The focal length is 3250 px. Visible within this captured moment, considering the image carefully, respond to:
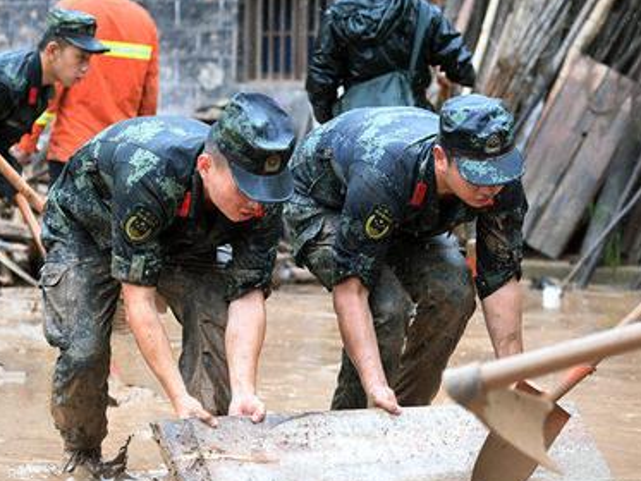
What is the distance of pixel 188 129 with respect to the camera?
32.4ft

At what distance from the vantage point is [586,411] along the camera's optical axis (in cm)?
1339

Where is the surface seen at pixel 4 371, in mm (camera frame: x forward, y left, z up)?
(14930, 1448, -602)

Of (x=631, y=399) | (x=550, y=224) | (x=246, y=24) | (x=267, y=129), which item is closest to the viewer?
(x=267, y=129)

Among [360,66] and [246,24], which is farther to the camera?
[246,24]

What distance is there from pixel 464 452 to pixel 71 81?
4.91 meters

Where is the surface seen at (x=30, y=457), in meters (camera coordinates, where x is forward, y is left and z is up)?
(11.30, 1.01, -0.75)

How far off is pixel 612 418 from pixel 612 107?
31.6ft

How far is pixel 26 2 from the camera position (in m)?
31.6

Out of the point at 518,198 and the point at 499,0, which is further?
the point at 499,0

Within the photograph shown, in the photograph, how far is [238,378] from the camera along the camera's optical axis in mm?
9824

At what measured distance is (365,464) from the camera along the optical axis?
9816 mm

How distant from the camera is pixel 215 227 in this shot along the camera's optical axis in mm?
10093

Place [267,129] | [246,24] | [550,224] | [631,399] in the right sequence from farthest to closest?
[246,24] → [550,224] → [631,399] → [267,129]

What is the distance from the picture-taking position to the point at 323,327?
18531 mm

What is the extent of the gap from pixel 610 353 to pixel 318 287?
16.0m

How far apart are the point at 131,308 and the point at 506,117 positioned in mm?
1232

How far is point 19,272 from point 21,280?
365 mm

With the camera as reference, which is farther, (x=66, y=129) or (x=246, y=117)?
(x=66, y=129)

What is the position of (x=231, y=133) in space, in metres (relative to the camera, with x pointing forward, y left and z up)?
(8.97, 0.25, 0.30)

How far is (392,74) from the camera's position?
15.2 metres

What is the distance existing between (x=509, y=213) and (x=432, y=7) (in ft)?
17.6

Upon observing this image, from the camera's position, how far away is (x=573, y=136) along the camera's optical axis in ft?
74.9
